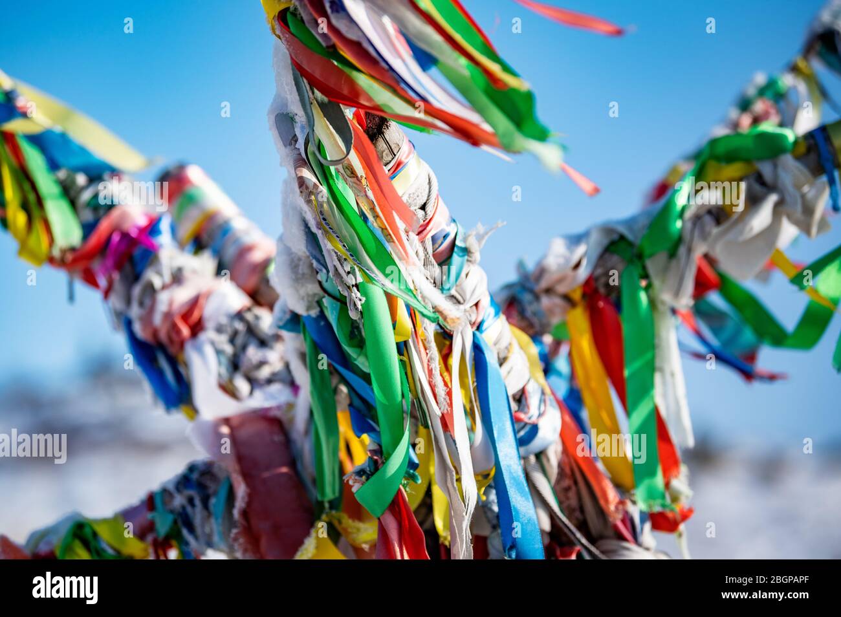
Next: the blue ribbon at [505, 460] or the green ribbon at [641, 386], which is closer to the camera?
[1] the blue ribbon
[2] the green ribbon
[1] the blue ribbon
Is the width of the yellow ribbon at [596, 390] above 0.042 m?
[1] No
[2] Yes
[1] No
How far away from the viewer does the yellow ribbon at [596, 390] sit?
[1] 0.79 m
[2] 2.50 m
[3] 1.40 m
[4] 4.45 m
[3] 1.40 m
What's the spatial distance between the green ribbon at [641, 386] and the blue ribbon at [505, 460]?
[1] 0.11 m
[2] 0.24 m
[2] 0.24 m
